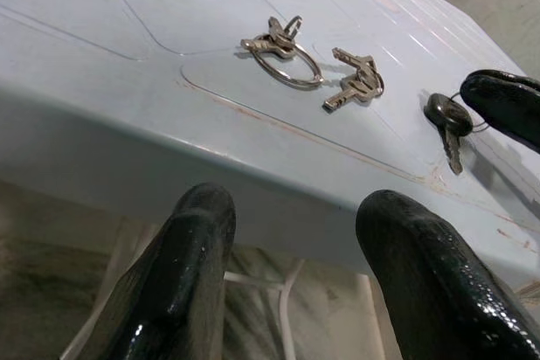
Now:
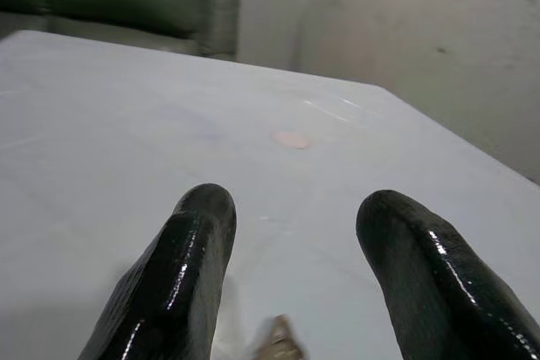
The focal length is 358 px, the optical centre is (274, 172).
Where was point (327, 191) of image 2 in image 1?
[415, 42]
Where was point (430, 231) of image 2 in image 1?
on the gripper
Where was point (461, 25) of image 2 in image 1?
out of view
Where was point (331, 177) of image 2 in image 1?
[419, 37]
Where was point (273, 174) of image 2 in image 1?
[372, 10]
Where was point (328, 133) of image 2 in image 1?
[418, 16]
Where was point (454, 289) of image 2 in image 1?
on the gripper
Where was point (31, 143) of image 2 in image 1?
out of view
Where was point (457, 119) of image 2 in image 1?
[530, 75]
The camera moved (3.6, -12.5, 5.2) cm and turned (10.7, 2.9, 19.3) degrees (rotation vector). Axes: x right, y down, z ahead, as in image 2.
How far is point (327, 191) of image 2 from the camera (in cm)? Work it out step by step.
Same point in image 1: (415, 42)
Lens distortion: small
Corrected for the turn = (415, 42) rotated by (-10.7, -2.9, -19.3) degrees = (351, 81)
Shift in y = 81 - 191 = -110 px
Pixels from centre = 81 - 172 = -91 px
Depth = (focal length * move down - pixels from centre * move ahead) / shift = (358 * (-12.5) - (-91) * 5.2) / (-110) = (-4475 - (-473.2)) / (-110) = -4001.8 / (-110) = 36.4 cm
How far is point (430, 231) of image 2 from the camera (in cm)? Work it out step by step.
Same point in image 1: it moves with the camera, so can't triangulate
Depth by eye: about 7.4 cm
